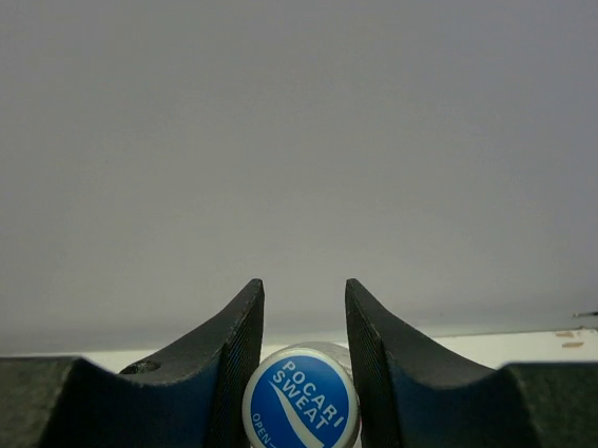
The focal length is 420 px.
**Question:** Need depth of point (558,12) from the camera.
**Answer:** 15.3 inches

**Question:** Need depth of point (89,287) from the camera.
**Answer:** 26.5 inches

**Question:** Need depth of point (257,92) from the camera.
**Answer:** 17.8 inches

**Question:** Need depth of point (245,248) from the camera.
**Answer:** 23.5 inches

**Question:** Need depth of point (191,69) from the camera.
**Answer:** 17.4 inches

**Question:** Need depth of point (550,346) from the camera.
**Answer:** 24.1 inches

